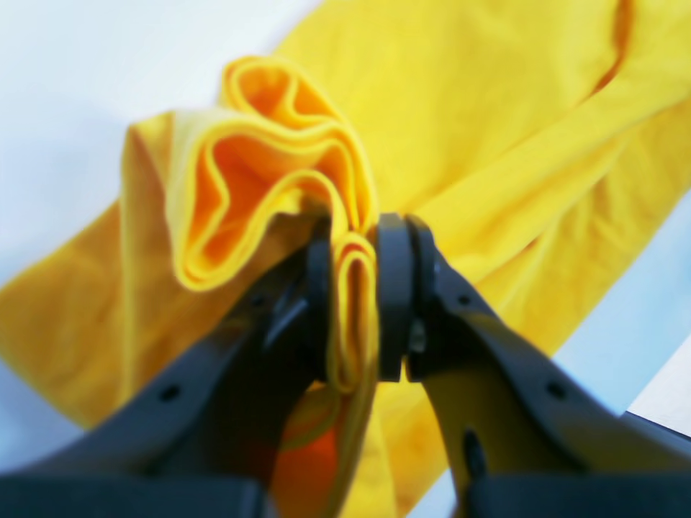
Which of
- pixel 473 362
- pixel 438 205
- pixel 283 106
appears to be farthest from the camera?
pixel 438 205

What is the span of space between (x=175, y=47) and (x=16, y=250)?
0.11 meters

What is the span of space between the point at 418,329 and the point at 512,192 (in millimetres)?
100

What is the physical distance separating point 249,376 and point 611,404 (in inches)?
8.96

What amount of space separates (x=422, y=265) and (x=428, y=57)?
0.12 meters

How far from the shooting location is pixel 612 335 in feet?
0.70

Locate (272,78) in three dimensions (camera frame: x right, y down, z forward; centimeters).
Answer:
(-2.1, -5.3, 11.7)

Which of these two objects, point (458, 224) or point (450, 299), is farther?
point (458, 224)

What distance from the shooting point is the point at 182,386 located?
0.06 meters

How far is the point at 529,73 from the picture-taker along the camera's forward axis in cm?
17.0

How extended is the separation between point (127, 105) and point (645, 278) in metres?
0.28

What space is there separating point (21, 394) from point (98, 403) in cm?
6.4

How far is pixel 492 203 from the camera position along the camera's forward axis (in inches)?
6.43

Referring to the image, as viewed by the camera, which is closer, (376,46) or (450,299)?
(450,299)

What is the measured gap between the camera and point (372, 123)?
15.8cm

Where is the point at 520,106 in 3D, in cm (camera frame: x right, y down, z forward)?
(7.7, -6.8, 16.9)

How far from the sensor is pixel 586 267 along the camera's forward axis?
186 mm

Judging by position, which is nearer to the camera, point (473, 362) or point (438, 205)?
point (473, 362)

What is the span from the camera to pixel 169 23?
0.560 ft

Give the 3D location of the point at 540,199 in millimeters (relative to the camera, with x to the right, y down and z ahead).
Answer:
(88, -27, 170)

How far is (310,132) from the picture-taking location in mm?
107

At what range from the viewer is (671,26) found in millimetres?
203

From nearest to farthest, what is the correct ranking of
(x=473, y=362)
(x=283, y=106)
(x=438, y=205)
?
(x=473, y=362) < (x=283, y=106) < (x=438, y=205)
